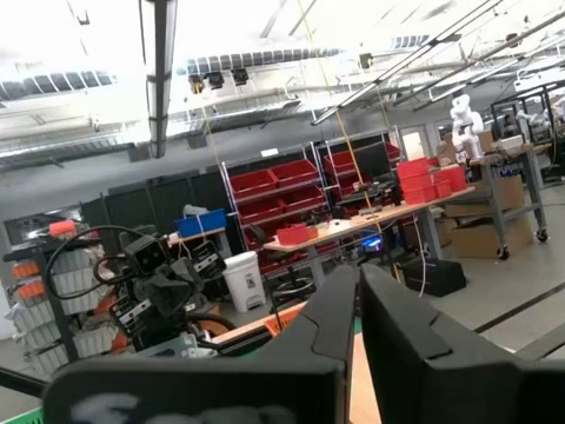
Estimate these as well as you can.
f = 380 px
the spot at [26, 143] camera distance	418.2 centimetres
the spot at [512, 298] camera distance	274.6 centimetres
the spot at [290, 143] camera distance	504.4 centimetres
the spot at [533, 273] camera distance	307.6 centimetres
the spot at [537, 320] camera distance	229.3 centimetres
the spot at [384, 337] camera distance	7.8 centimetres
